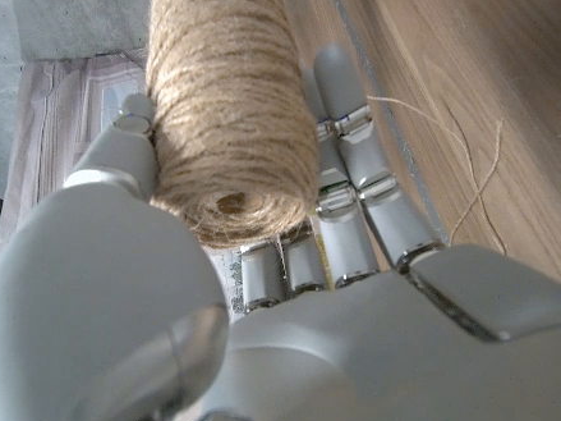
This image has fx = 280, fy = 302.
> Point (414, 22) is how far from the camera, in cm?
37.9
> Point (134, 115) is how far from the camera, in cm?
9.1
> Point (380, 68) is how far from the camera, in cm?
46.5
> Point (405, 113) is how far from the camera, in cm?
42.1
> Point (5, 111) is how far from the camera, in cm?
98.1
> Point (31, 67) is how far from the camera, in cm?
84.7
